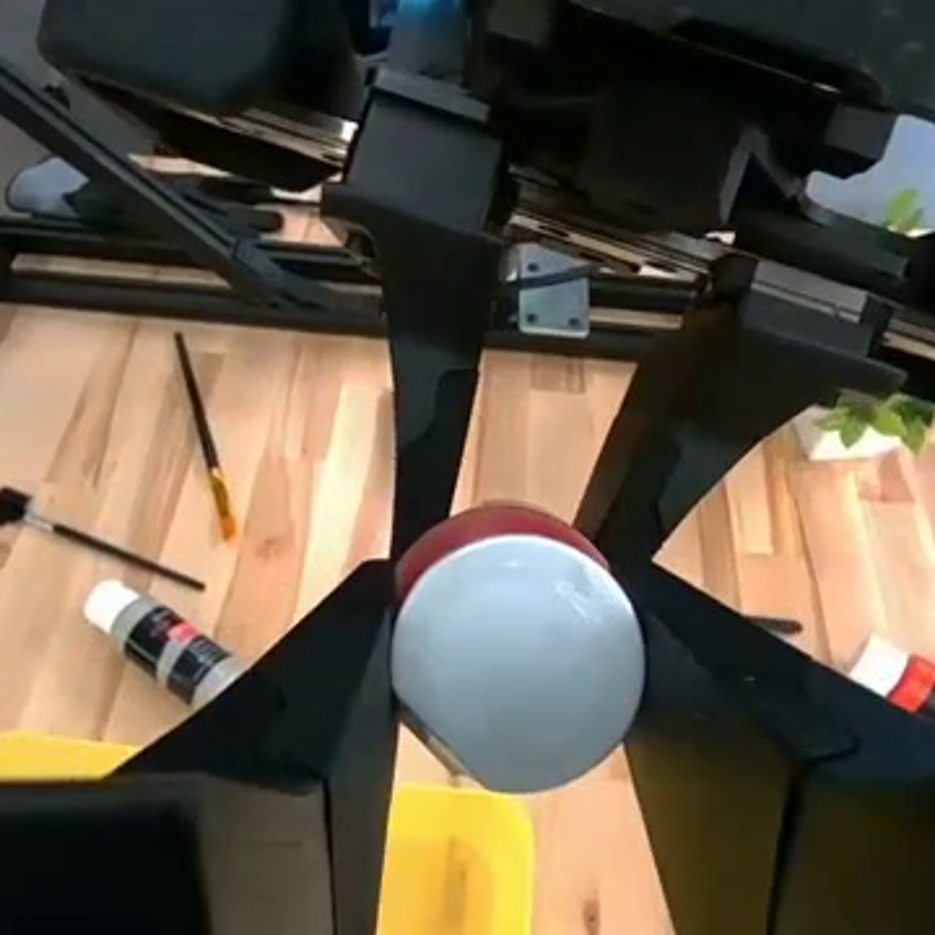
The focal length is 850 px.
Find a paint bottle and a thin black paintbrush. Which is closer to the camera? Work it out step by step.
Paint bottle: at (164, 645), depth ≈ 44.5 cm
Thin black paintbrush: at (9, 510), depth ≈ 52.0 cm
Depths: 44.5 < 52.0
Closer: paint bottle
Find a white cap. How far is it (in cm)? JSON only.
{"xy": [112, 596], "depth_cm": 46.5}
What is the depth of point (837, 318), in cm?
13.5
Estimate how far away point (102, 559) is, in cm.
50.7
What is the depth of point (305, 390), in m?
0.594
